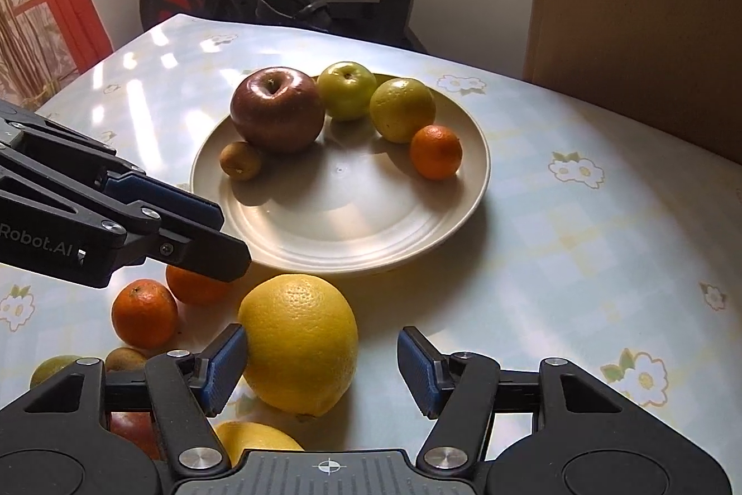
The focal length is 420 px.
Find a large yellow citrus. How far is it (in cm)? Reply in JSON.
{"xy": [299, 342], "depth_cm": 13.5}
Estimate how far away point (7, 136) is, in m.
0.131
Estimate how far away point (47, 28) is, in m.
0.654
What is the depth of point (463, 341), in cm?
20.4
